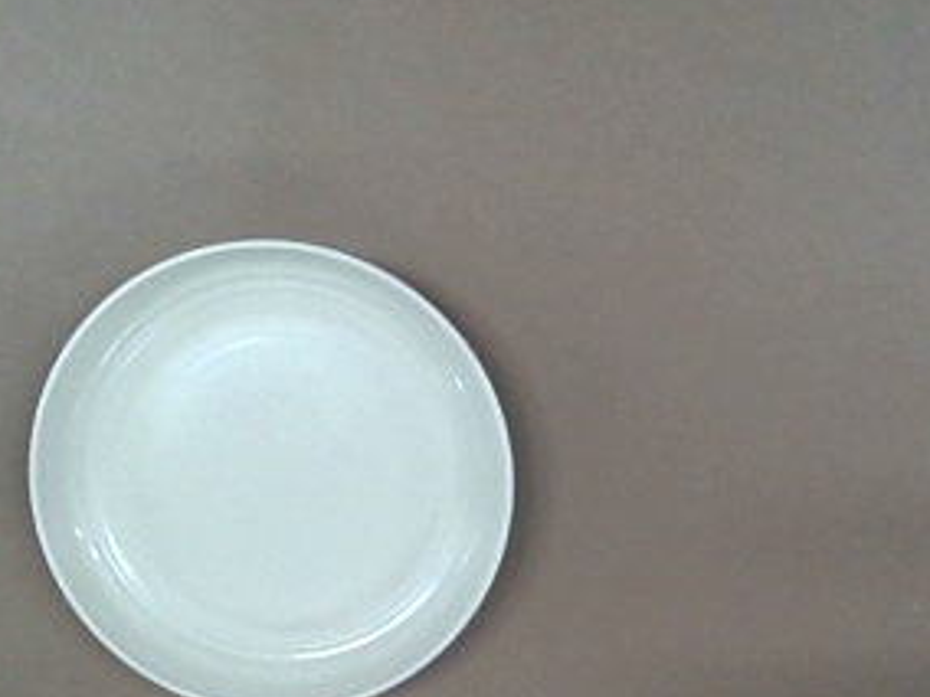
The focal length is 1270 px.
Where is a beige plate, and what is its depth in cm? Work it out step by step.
Position in the image: (273, 476)
Edge pixels: (99, 305), (444, 650)
Apparent size = sqrt((444 - 99)^2 + (650 - 305)^2) = 488 px
Real size: about 20.1 cm
Depth = focal length * real size / apparent size = 1270 * 20.1 / 488 = 52.3 cm
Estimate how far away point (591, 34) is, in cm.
51.4
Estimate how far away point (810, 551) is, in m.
0.552
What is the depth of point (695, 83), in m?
0.517
